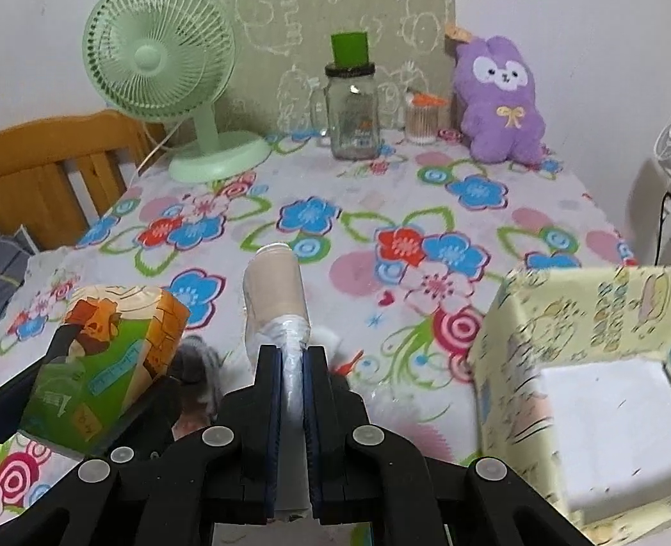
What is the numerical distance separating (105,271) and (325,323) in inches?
10.91

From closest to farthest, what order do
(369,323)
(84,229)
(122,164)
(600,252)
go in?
(369,323), (600,252), (122,164), (84,229)

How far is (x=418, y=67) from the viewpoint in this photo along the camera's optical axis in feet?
1.981

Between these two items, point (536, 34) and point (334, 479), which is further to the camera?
point (536, 34)

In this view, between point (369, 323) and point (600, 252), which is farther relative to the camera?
point (600, 252)

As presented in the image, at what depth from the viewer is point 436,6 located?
529mm

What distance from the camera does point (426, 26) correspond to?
1.820 ft

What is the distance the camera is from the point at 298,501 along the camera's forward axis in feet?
0.348

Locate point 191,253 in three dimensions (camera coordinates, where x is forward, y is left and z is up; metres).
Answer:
(0.425, 0.162, 0.022)

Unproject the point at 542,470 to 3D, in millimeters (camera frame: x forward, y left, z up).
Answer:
(130, -86, -80)

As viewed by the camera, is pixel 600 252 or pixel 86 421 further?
pixel 600 252

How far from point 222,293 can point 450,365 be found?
21.9 cm

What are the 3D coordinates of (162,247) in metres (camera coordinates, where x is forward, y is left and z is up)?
(0.439, 0.205, 0.030)

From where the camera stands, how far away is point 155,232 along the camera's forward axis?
46.6 centimetres

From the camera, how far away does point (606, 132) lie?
62.1 centimetres

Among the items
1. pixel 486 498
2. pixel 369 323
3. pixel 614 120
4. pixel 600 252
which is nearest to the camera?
pixel 486 498

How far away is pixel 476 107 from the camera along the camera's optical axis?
53.0cm

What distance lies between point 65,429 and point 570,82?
817mm

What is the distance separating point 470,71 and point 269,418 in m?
0.602

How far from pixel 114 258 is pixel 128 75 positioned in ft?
0.790

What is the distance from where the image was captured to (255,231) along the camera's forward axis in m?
0.448

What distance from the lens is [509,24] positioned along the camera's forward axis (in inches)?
20.84

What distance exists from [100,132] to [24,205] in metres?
0.381
